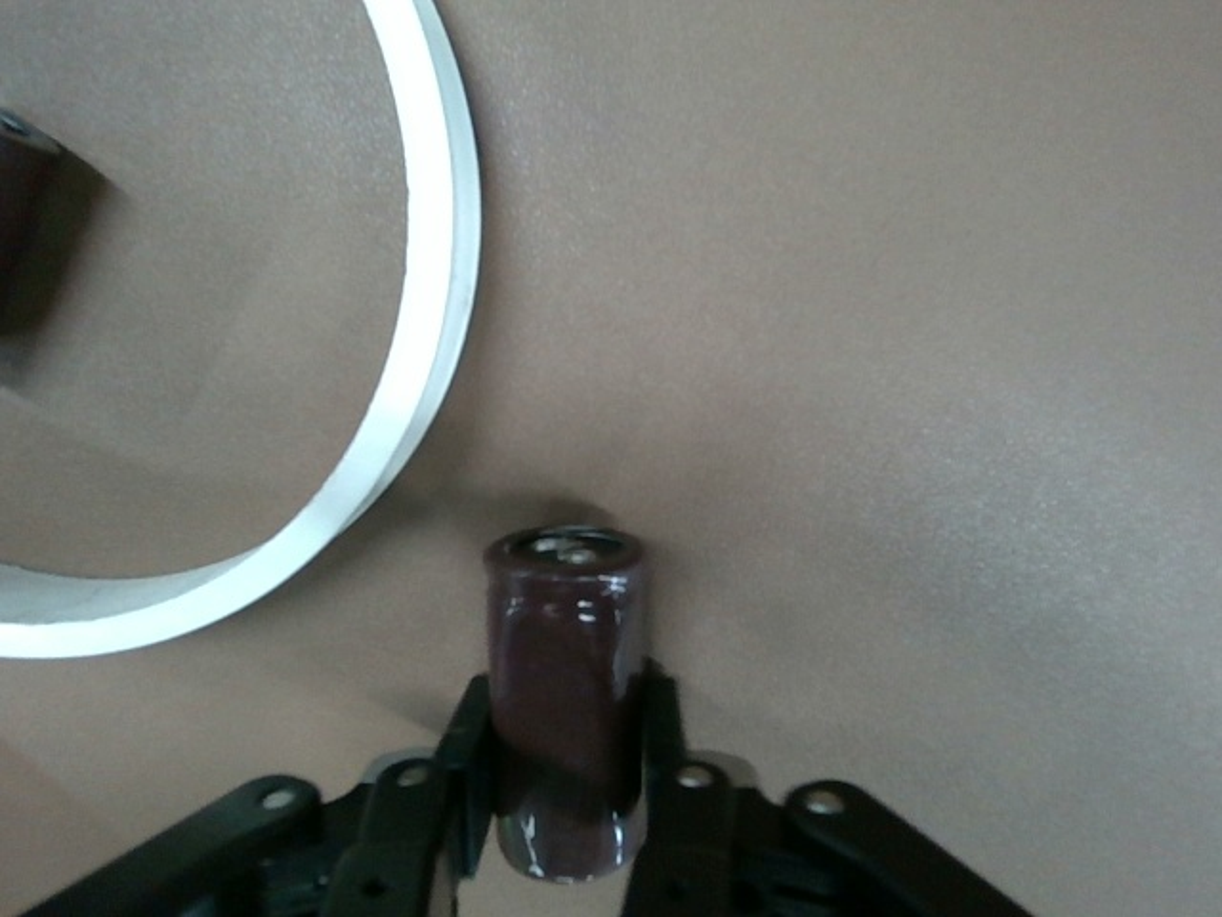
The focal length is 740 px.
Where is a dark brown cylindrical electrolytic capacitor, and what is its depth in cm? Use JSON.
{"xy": [562, 671], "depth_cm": 12.9}
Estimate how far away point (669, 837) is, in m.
0.096
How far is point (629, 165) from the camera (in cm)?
13.4
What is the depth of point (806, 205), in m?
0.135
